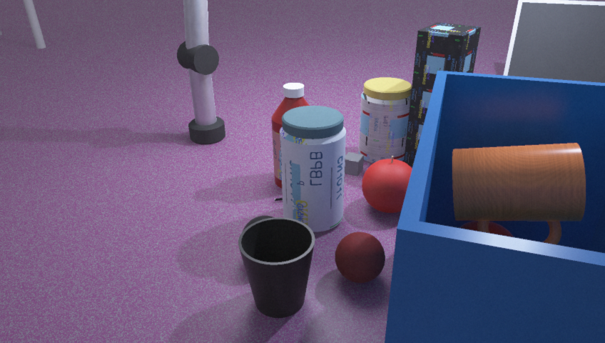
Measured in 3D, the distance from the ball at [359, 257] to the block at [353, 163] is 10.4 in.
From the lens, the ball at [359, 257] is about 18.6 in away.
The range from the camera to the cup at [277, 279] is 16.7 in.
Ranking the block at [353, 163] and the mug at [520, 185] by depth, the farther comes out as the block.
